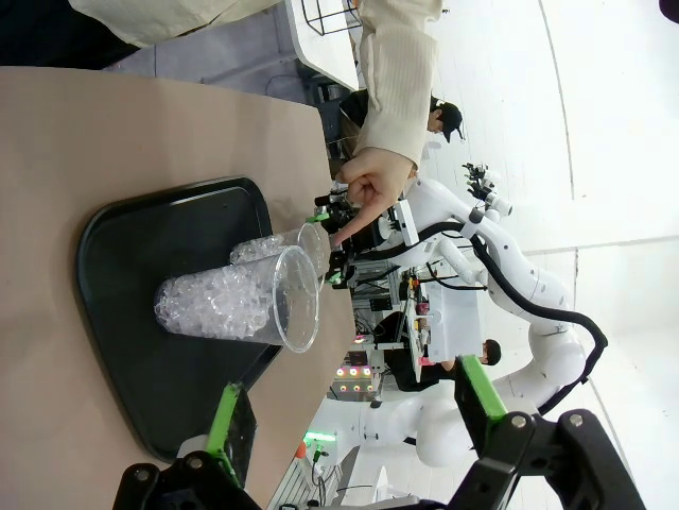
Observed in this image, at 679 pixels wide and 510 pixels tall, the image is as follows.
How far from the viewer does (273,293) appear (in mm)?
290

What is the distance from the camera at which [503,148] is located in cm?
361.6

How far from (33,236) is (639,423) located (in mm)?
3863

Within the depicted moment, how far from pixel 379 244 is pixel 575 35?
13.284 ft

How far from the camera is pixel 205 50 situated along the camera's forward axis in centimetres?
169.4

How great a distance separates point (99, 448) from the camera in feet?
0.851

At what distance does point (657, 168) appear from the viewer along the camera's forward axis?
3.129 m

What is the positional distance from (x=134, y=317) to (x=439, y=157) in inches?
154.16

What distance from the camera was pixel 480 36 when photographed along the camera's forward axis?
3.230 m

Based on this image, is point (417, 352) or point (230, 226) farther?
point (417, 352)

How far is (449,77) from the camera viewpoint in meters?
3.489

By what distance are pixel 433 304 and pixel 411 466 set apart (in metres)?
1.353

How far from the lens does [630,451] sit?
2.276 metres

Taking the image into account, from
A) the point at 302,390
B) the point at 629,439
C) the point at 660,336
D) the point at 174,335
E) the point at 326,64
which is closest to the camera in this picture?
the point at 174,335

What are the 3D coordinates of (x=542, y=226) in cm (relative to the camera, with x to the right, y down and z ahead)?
(211.0, -53.6, 379.6)

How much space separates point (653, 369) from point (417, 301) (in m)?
2.839

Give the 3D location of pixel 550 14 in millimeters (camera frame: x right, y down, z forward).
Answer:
(2083, -2712, 2918)

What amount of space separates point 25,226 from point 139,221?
0.127 meters

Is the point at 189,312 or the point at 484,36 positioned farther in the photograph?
the point at 484,36

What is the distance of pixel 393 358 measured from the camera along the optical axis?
3032mm

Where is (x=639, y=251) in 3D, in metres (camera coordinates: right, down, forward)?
(3.328, -0.284, 3.511)

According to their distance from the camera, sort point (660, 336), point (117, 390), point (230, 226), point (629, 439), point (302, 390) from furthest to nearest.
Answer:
point (660, 336) → point (629, 439) → point (302, 390) → point (230, 226) → point (117, 390)

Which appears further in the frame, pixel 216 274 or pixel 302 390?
pixel 302 390
